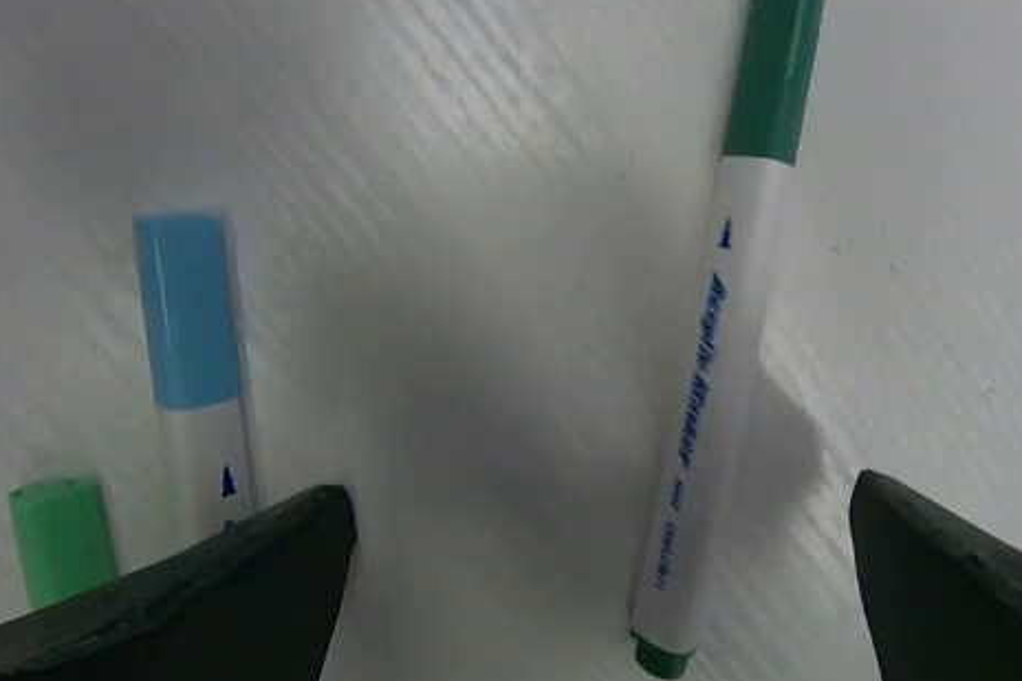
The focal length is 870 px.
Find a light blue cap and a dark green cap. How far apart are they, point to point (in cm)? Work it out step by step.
Light blue cap: at (186, 309), depth ~ 13.6 cm
Dark green cap: at (776, 62), depth ~ 14.1 cm
Gap in the image plane ~ 10.2 cm
Depth gap = 14.1 - 13.6 = 0.5 cm
Straight-line distance = sqrt(gap in the image plane**2 + depth gap**2) = sqrt(10.2**2 + 0.5**2) = 10.2 cm
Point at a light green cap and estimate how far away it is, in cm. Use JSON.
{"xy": [60, 534], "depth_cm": 14.1}
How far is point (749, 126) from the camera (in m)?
0.144
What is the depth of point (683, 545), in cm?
15.9
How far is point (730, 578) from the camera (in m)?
0.167
